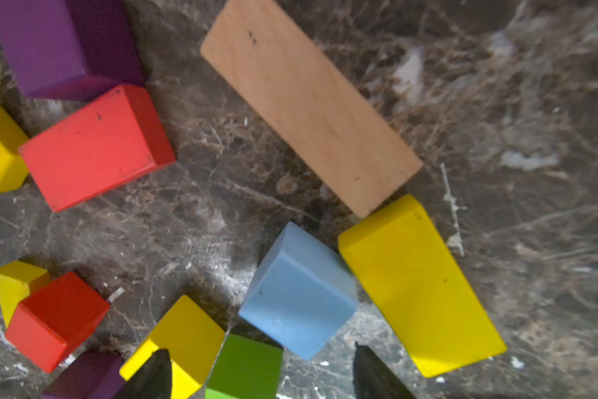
> Which is closer to the end-of-arm tool, the tan plank @ (310, 100) or the blue cube @ (298, 293)?
blue cube
> Which is closer to the end-of-arm tool, the green cube @ (241, 383) or the yellow brick @ (419, 284)?
green cube
